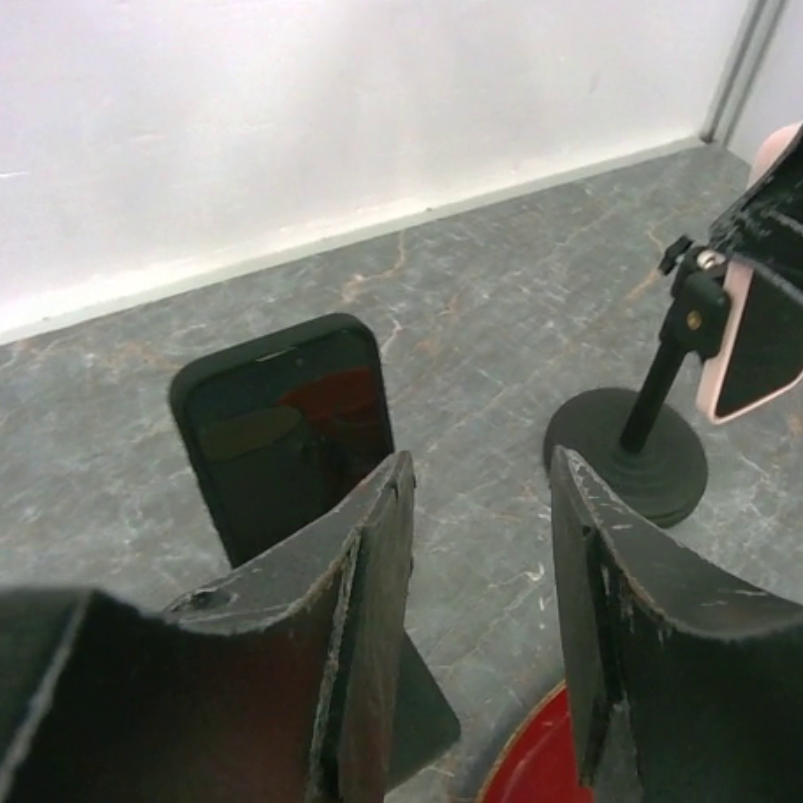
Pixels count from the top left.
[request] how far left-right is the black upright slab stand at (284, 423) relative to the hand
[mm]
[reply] Roughly 73 mm to the left for the black upright slab stand at (284, 423).
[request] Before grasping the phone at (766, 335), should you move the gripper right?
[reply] Yes.
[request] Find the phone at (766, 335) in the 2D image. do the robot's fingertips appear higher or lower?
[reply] The robot's fingertips are lower in the 2D image.
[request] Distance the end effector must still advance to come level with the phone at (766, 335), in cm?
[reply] It's 14.3 cm.
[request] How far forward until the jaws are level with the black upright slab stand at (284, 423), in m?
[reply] Roughly 0.068 m ahead of the tips.
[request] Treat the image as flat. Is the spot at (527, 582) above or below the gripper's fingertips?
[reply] In the image, the spot at (527, 582) is below the gripper's fingertips.
